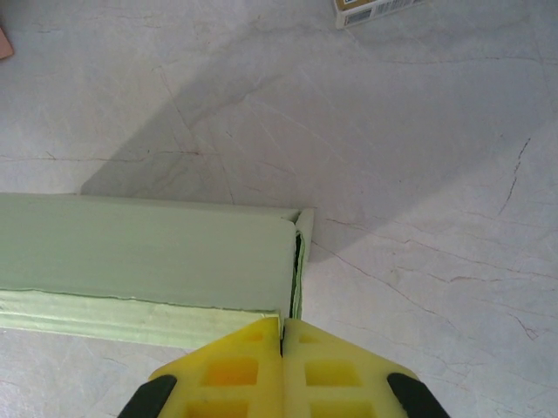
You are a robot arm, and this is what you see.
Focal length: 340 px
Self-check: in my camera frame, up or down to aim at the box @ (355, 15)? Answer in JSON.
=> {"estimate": "up"}
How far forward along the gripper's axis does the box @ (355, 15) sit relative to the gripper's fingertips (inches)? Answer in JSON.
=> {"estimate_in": 5.7}
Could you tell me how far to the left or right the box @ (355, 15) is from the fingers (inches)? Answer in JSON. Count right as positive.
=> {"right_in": 1.6}
